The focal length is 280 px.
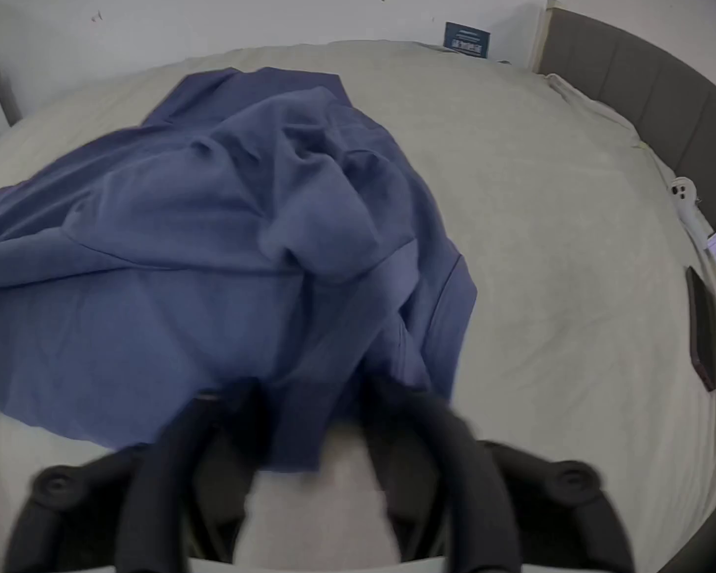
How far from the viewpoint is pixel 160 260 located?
16.1 cm

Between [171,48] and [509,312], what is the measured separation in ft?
3.568

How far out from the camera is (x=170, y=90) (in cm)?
30.5

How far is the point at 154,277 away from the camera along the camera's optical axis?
161mm

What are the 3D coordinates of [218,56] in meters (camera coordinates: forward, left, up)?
(0.478, 0.334, 0.574)

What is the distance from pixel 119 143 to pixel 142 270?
226 mm

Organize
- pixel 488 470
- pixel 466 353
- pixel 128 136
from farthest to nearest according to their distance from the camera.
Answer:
pixel 128 136 > pixel 466 353 > pixel 488 470

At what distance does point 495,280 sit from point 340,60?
499 millimetres

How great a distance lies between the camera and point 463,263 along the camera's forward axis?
192mm

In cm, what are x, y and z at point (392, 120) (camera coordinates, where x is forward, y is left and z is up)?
(24.8, -3.9, 16.4)

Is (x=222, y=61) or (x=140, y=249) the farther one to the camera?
(x=222, y=61)

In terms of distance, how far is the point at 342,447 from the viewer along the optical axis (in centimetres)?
13.9

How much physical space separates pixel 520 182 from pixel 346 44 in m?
0.656

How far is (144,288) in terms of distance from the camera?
6.12 inches

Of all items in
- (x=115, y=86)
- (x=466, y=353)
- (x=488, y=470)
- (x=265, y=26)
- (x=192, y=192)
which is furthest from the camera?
(x=265, y=26)

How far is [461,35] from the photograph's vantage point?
0.651 metres

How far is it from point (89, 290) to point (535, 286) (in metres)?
0.315

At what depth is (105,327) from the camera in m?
0.140

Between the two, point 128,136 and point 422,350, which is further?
point 128,136

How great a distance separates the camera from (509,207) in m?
0.189

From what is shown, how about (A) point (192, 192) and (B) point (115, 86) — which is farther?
(B) point (115, 86)

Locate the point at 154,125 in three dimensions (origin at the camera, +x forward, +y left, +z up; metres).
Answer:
(0.234, 0.240, 0.190)

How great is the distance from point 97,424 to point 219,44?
99.6 centimetres
